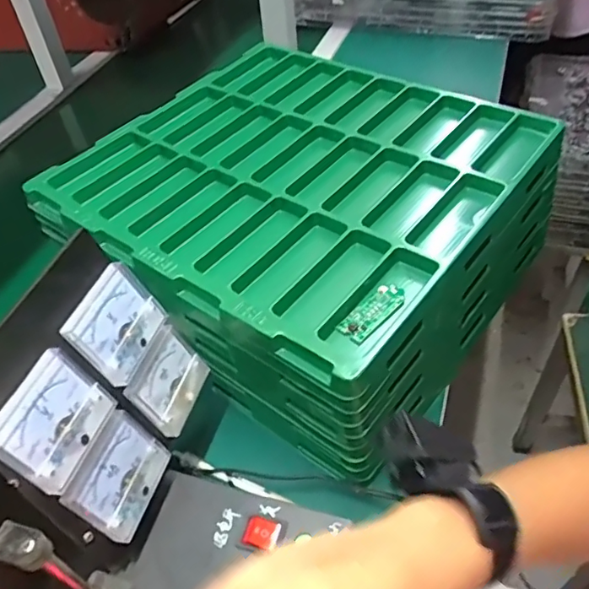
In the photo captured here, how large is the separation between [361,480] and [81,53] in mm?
1044

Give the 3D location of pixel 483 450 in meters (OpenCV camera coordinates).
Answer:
(0.443, 0.364, 1.260)

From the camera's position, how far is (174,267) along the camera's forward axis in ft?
1.423

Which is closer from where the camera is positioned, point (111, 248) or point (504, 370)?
point (111, 248)

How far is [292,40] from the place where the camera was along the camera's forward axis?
0.807 m

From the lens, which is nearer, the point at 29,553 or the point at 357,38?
the point at 29,553

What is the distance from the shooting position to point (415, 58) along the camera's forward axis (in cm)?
111.2

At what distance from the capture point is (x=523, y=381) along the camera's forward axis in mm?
1263

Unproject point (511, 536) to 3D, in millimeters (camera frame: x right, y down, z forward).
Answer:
(114, 127, 282)

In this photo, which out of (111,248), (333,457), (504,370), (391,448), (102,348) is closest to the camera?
(391,448)

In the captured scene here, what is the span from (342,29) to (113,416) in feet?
3.326

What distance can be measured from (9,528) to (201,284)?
21.2 cm

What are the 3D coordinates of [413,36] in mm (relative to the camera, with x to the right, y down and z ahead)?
(243, -529, 1106)

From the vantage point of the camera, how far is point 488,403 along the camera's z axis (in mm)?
1292

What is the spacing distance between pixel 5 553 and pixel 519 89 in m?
1.278

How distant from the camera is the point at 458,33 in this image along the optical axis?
1044 mm

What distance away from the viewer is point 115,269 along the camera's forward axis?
37.2cm

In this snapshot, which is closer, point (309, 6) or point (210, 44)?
point (309, 6)

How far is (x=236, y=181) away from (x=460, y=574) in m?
0.379

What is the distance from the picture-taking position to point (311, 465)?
1.512ft

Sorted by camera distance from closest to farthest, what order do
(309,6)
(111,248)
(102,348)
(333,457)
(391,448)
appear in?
1. (391,448)
2. (102,348)
3. (333,457)
4. (111,248)
5. (309,6)

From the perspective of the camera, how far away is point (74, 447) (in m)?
0.319

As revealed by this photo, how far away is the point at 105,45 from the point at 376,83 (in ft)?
2.355
